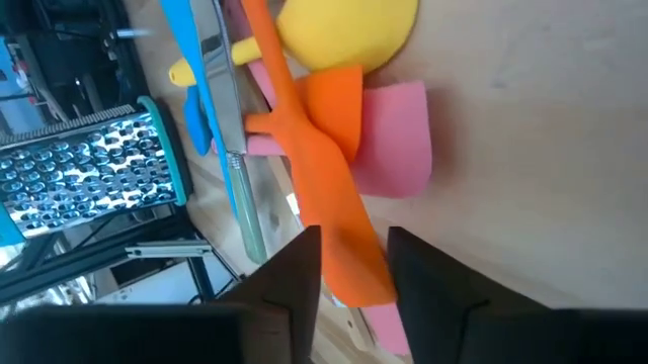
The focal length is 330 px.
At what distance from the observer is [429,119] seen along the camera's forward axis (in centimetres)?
10.0

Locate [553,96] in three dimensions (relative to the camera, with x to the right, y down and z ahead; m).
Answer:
(0.050, -0.019, 0.072)

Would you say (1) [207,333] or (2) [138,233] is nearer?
(1) [207,333]

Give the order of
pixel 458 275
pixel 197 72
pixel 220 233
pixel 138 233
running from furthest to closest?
pixel 138 233, pixel 220 233, pixel 197 72, pixel 458 275

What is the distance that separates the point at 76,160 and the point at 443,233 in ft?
1.380

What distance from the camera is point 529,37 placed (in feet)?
0.237

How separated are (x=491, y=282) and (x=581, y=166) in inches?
1.32

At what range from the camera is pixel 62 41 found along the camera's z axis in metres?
0.431

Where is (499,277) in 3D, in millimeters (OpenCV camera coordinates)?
(52, 28, 97)

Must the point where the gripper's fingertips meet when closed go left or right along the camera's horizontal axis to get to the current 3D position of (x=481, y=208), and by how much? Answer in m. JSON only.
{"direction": "right", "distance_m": 0.035}

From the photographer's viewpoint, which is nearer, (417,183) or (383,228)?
(417,183)

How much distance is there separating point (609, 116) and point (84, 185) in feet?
1.520

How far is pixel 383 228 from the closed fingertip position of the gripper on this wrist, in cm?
2.8

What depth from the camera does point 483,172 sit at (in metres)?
0.091

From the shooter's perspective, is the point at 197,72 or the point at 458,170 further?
the point at 197,72

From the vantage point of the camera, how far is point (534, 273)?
8.8cm

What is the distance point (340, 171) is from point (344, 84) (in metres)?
0.027

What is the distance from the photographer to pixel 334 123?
0.349ft

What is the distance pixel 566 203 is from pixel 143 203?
44.5 cm

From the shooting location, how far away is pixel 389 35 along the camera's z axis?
98 millimetres

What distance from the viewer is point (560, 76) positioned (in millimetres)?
70

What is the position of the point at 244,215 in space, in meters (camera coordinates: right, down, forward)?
(-0.053, 0.021, 0.217)

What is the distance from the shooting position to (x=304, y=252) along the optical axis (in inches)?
3.18

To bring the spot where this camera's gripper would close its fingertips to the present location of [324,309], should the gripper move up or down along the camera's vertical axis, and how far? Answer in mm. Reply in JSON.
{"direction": "down", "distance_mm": 58}

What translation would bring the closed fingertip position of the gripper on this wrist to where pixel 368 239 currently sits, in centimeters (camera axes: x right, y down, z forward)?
(0.3, -0.2, -1.0)

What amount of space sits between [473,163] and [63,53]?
1.784 ft

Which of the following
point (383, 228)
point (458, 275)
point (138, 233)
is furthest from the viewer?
point (138, 233)
